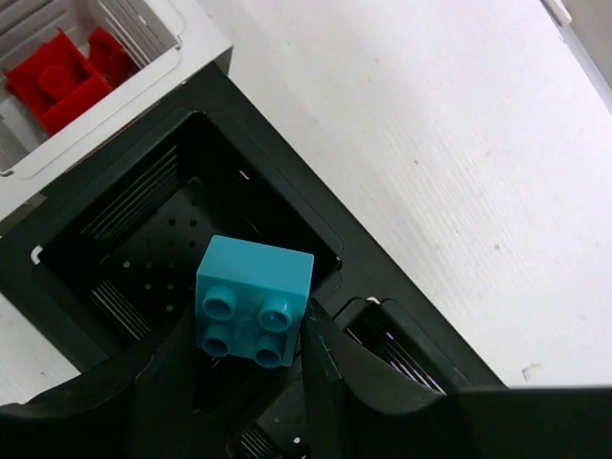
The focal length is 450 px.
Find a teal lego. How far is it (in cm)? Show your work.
Pixel: (253, 300)
Edge pixels: (239, 356), (261, 244)
Span in pixels = sqrt((261 - 239)**2 + (356 - 244)**2) = 114 px
Real span ~ 3.4 cm
Distance from the camera = focal length * real span / span in pixels = 450 * 3.4 / 114 = 13.4 cm
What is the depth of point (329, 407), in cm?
7.5
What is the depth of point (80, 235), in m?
0.17
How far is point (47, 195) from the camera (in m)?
0.15
